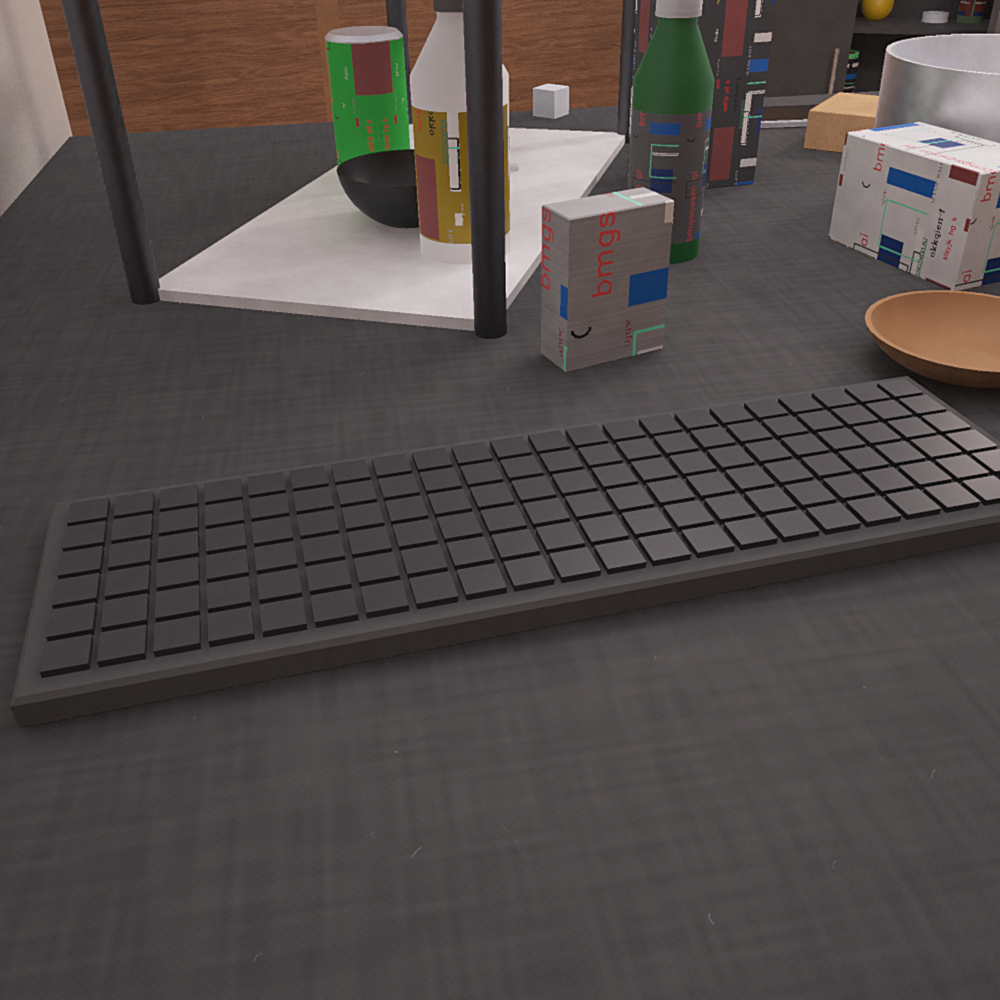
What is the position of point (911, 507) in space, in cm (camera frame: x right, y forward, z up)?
(17.4, 41.5, -0.3)

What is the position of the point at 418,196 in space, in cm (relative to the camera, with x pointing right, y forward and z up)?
(-5.8, 69.6, 21.5)

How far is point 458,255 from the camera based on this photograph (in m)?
0.696

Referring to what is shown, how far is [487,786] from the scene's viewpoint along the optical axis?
316 mm

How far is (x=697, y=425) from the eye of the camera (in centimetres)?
47.8

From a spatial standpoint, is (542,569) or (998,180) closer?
(542,569)

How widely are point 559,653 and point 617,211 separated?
0.888 ft

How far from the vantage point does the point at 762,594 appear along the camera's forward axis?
0.395 meters

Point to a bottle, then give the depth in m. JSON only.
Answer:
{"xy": [673, 121], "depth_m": 0.661}

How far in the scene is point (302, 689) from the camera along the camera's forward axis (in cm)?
35.5

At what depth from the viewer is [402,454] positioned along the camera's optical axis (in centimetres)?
46.0

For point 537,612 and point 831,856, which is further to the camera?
point 537,612

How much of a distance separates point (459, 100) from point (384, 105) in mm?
222

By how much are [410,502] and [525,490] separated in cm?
5.1

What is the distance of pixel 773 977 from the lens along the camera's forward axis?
0.261 metres

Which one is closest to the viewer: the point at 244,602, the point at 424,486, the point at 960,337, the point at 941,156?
the point at 244,602

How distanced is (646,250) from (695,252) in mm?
187

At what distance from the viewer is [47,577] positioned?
390mm
